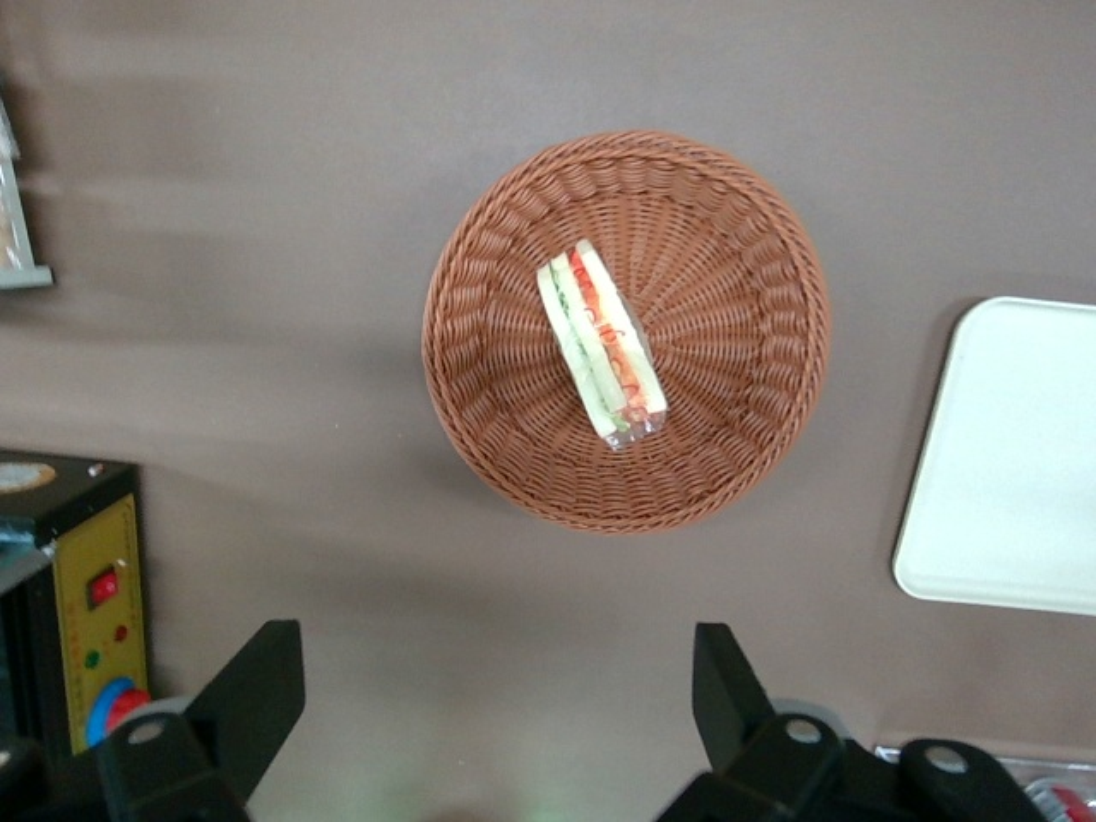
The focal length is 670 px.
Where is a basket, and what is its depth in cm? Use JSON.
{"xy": [721, 257], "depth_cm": 50.3}
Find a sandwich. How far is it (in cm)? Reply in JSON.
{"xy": [600, 341], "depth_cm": 44.2}
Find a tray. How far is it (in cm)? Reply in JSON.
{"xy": [1021, 461], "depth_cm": 55.8}
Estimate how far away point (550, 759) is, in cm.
64.9
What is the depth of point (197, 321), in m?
0.535
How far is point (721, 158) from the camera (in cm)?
44.2
